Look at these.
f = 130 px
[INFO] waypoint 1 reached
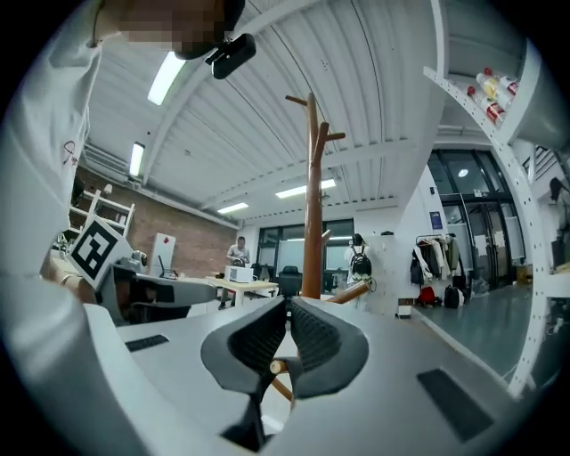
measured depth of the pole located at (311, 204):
26 cm.
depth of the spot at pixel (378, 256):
249 cm.
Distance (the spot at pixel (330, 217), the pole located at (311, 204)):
389 cm.
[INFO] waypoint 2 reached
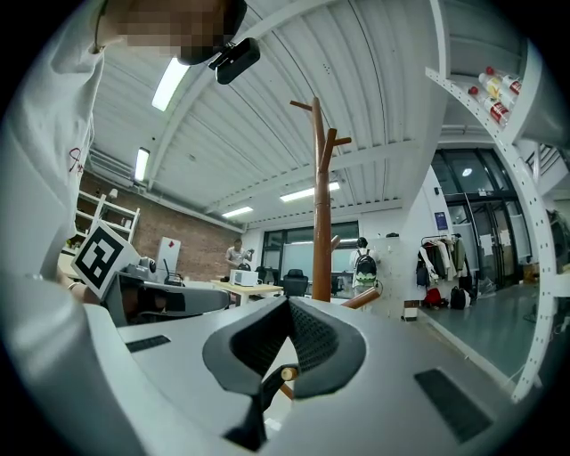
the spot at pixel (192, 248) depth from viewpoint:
385 cm.
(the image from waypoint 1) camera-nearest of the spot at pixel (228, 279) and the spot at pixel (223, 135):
The spot at pixel (223, 135).
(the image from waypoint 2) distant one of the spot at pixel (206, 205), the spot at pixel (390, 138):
The spot at pixel (206, 205).
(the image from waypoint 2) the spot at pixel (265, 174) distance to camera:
261 cm.
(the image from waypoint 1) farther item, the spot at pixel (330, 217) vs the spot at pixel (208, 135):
The spot at pixel (330, 217).
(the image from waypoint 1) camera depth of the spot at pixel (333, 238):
398 cm.
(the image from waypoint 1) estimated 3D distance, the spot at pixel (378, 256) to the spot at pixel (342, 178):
183 cm.
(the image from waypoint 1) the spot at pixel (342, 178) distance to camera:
262 cm.
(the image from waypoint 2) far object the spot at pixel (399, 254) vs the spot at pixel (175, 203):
The spot at pixel (175, 203).
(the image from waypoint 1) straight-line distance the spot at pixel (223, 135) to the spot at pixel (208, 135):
27 cm.
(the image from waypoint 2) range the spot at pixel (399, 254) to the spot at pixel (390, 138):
217 cm.
